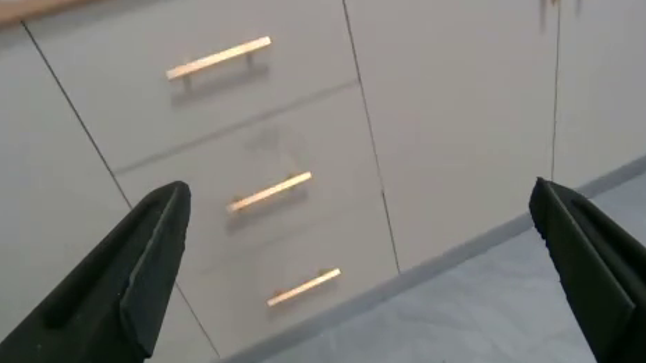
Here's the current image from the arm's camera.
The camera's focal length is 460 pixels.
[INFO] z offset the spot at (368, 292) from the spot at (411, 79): 235 millimeters
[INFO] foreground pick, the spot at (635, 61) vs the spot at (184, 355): the spot at (184, 355)
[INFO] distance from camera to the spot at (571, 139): 985 millimeters
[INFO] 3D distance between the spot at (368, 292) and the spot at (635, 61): 756 millimeters
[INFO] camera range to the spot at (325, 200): 794 millimeters
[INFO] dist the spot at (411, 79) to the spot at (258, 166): 291 millimeters
